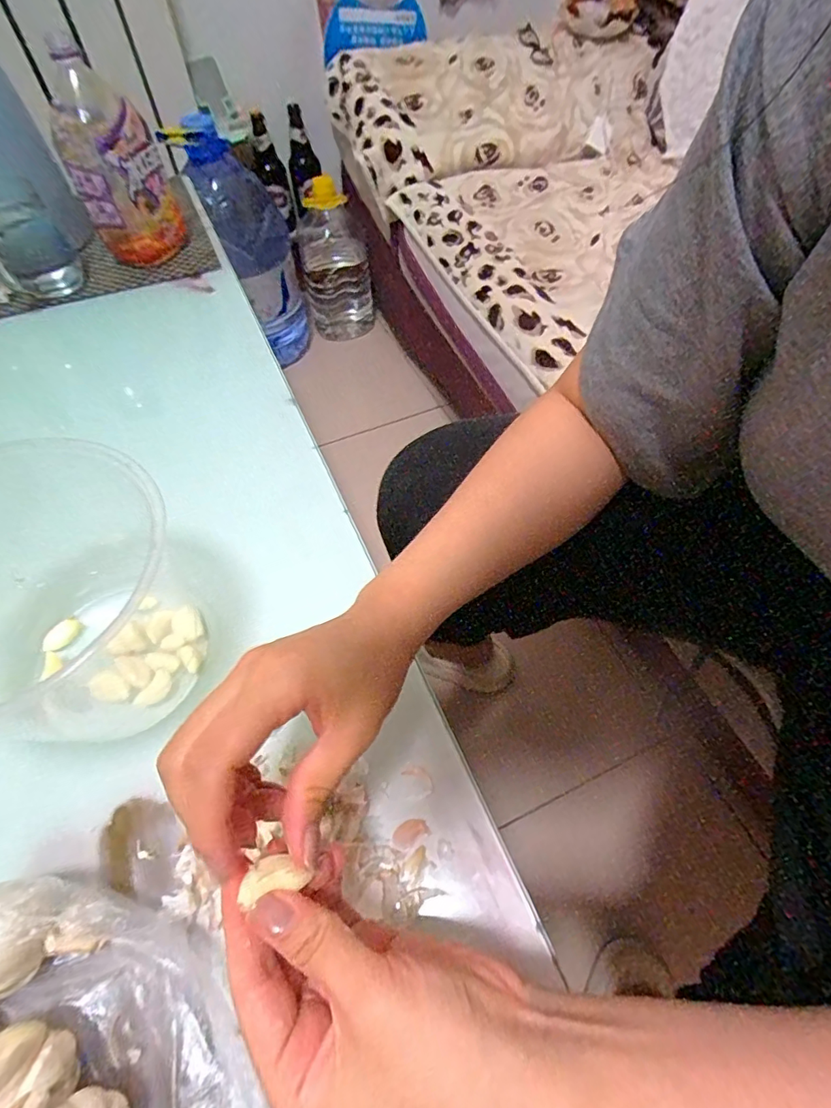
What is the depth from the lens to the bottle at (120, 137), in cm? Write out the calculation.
Opposite edges: (50, 31), (165, 263)
Real span parallel to the image plane ≈ 28.7 cm
Span in the image = √((165 - 50)² + (263 - 31)²) = 259 px
Focal length ≈ 500 px
Depth = focal length · real span / span in the image = 500 · 28.7 / 259 = 55.4 cm
